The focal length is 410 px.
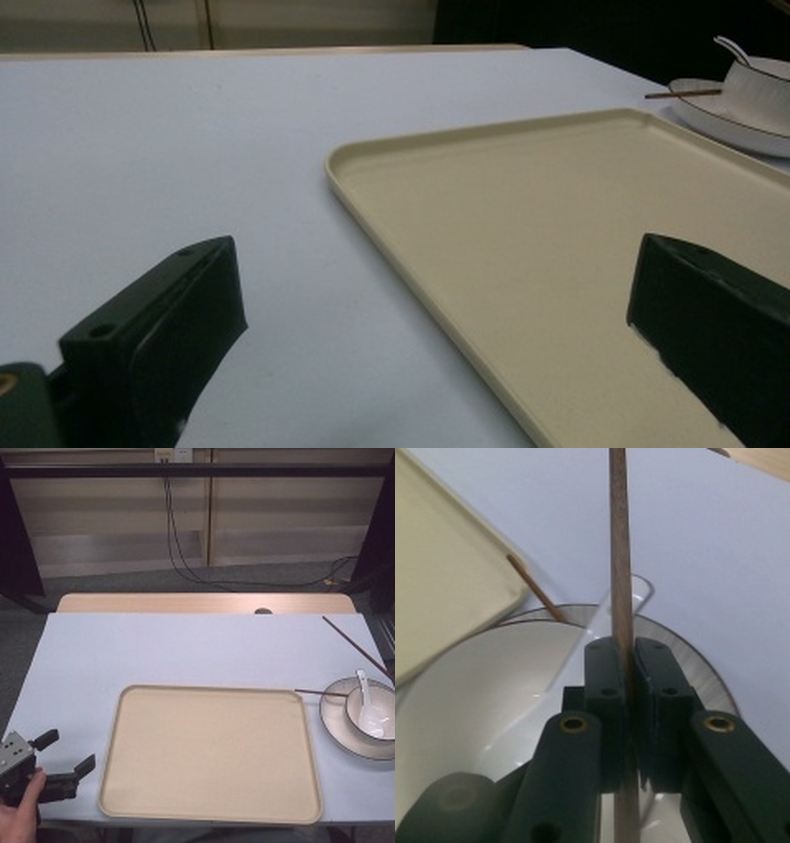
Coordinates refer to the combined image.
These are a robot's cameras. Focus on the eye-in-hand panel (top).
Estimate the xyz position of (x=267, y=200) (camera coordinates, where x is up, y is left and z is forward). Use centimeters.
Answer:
(1.4, 7.5, 23.8)

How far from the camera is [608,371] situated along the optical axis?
0.174m

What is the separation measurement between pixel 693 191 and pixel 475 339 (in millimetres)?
263

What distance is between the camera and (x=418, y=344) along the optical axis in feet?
0.573

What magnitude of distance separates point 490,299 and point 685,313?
122 mm

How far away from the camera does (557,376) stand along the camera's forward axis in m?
0.169

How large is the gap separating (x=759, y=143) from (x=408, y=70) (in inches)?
14.08

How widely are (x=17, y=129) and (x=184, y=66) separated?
160 mm

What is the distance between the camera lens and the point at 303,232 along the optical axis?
221mm

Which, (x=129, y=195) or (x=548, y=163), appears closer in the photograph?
(x=129, y=195)

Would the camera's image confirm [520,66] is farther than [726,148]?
Yes

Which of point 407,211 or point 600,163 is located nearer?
point 407,211

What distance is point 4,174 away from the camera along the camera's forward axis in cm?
22.6

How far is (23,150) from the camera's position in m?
0.246

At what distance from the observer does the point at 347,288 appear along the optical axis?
0.637 feet

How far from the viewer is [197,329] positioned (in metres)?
0.071

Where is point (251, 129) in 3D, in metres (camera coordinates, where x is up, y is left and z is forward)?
(0.071, 0.109, 0.304)
